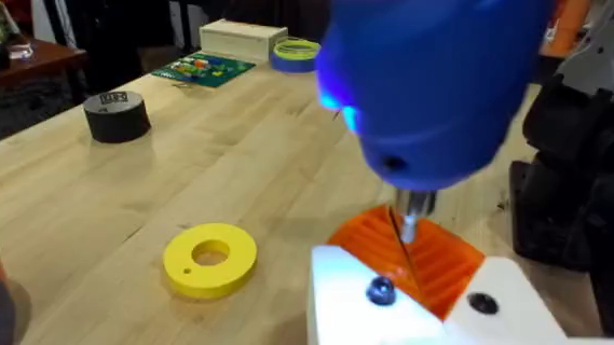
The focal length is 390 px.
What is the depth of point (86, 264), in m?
0.390
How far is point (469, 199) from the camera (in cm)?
49.3
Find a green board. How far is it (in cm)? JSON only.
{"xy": [216, 70], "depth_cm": 85.5}
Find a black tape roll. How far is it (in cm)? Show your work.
Position in the image: (116, 108)
Opposite edges: (88, 124), (144, 109)
Apparent size = √((144 - 88)² + (124 - 109)²) = 58 px
Actual size ≈ 8.3 cm
Depth = focal length × actual size / apparent size = 390 × 8.3 / 58 = 55.8 cm
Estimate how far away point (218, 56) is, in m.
0.942
